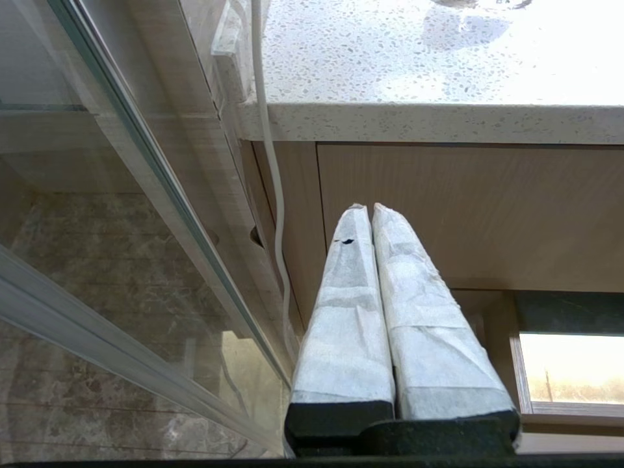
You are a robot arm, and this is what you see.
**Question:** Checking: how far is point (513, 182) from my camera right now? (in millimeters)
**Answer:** 395 mm

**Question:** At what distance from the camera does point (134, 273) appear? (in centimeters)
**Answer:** 26.4 cm

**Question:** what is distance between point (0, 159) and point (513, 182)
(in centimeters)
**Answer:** 38.6 cm

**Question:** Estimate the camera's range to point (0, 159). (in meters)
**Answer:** 0.168 m

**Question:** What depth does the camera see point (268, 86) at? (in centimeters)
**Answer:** 31.0 cm

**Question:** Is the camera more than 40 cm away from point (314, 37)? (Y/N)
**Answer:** N

